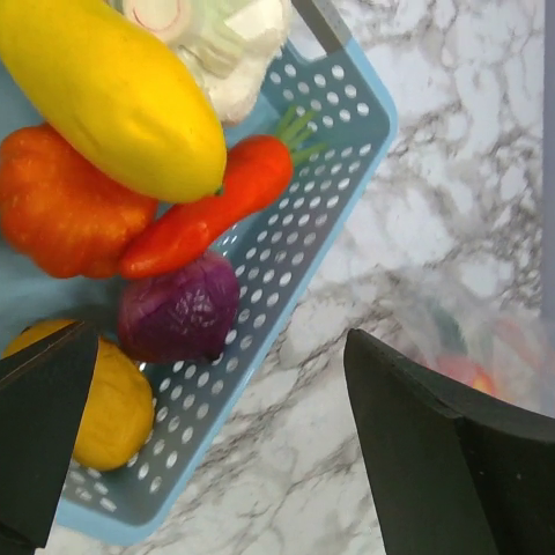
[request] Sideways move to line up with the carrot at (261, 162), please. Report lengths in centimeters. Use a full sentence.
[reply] The lateral move that lines the hand up with the carrot at (261, 162) is 2.2 cm to the right.
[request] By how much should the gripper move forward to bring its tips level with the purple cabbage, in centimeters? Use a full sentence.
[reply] To be level with the purple cabbage, the gripper must still advance 5.4 cm.
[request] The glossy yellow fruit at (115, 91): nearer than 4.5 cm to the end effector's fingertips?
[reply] no
